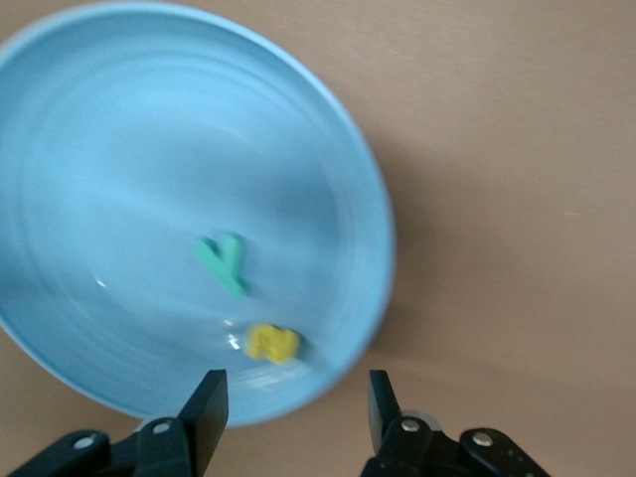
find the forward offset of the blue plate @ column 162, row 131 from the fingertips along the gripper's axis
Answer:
1.9 cm
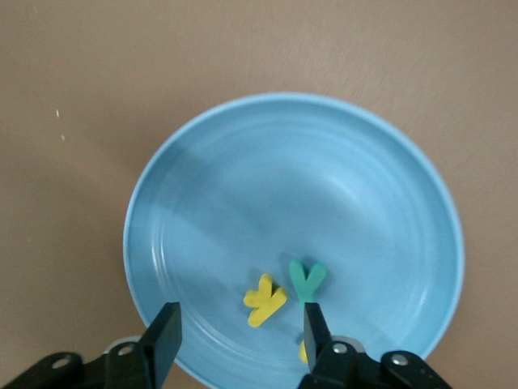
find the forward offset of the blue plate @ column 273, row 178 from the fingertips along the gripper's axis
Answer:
3.5 cm
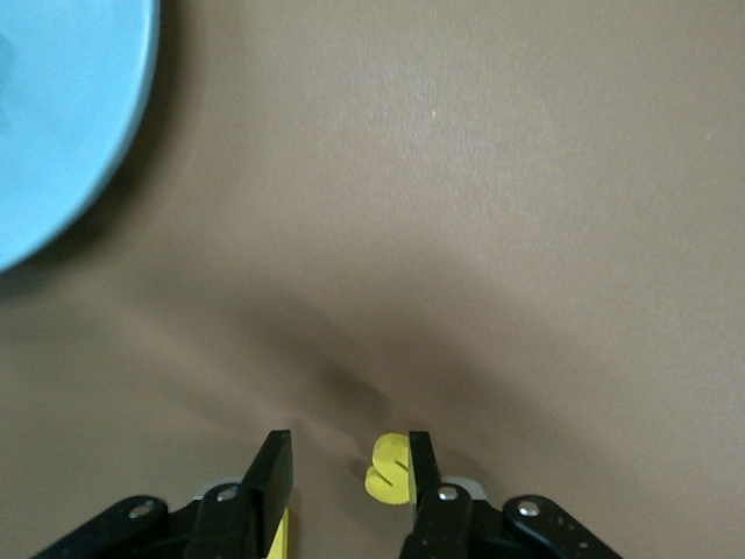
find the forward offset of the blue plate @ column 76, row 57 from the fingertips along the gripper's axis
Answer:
0.9 cm
